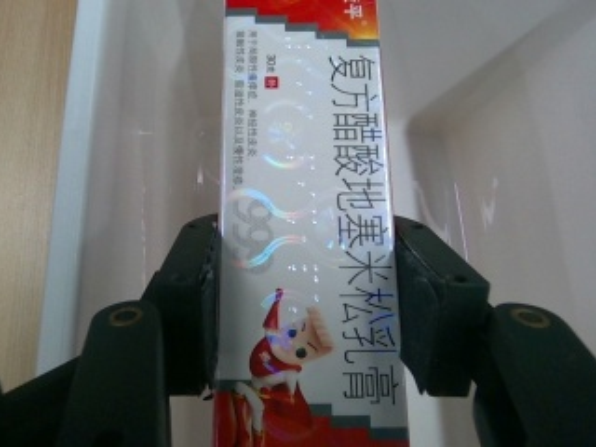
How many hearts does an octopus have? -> An octopus has three hearts.
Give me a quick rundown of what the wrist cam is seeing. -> A long, shiny silver carton with red ends and dark Chinese text sits between two black gripper fingers. It has a small cartoon figure in red printed near the lower end. Behind it is a white bin or tray, with a strip of light wood-look surface along the left edge.
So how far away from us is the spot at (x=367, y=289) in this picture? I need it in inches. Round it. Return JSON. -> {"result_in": 3}
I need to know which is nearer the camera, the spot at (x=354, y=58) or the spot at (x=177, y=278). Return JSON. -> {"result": "spot at (x=177, y=278)"}
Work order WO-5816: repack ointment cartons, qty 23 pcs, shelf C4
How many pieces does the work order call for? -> The work order calls for 23 pieces.
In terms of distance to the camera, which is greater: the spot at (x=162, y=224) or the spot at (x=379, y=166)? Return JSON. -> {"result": "spot at (x=162, y=224)"}
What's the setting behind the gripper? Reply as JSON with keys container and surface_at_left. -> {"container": "white bin or tray", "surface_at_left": "light wood-look surface"}
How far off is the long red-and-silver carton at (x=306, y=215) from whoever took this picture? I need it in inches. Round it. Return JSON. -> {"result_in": 4}
